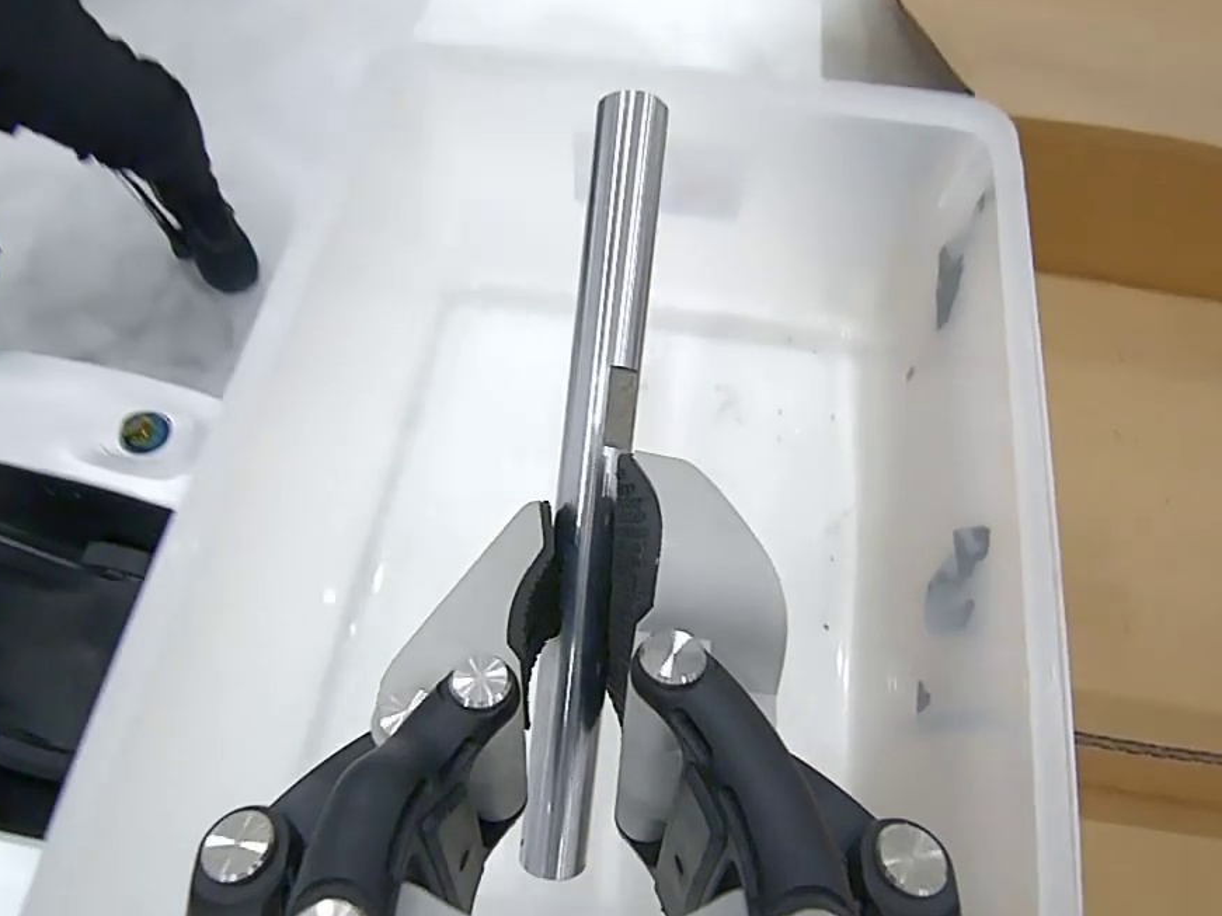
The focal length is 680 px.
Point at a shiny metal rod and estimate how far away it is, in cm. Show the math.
Pixel: (615, 265)
Endpoints: (552, 880), (633, 90)
Span in pixels = sqrt((633 - 552)^2 + (880 - 90)^2) = 794 px
Real span ≈ 14.2 cm
Distance from the camera = focal length * real span / span in pixels = 680 * 14.2 / 794 = 12.2 cm
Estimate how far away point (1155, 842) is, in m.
0.206
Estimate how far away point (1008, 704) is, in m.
0.145
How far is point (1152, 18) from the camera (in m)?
0.332
